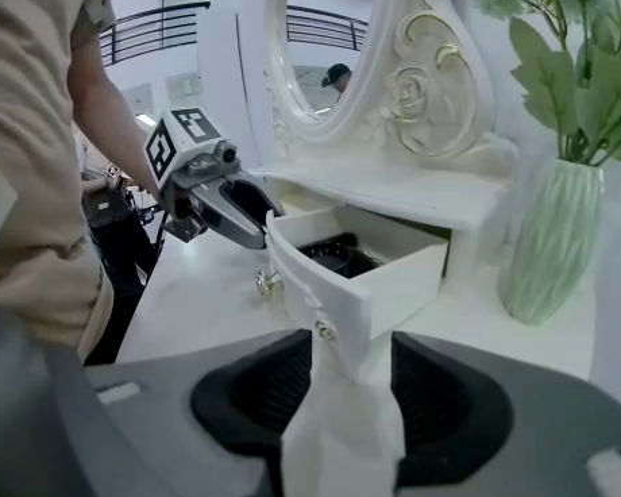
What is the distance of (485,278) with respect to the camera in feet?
0.519

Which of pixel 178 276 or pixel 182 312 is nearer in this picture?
pixel 182 312

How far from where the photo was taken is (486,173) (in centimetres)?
16.0

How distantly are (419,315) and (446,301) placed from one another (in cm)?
3.0

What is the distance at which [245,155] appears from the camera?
1.236 meters

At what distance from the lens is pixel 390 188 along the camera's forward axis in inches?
6.85

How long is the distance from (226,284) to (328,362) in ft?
0.599

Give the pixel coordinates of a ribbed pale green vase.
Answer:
(552,245)

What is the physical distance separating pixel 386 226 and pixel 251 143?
130.2 centimetres

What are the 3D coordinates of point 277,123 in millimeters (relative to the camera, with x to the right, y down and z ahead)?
(-120, -400, 600)

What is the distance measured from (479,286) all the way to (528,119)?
19.5 cm

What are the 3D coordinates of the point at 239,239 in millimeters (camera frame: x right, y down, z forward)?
(-78, -9, 224)

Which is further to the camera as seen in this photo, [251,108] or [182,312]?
[251,108]

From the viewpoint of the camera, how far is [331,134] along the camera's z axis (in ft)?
1.212

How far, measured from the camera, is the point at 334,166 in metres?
0.363

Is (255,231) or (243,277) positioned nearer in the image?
(255,231)

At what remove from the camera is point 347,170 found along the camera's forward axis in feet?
0.973

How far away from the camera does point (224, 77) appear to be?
3.287 feet
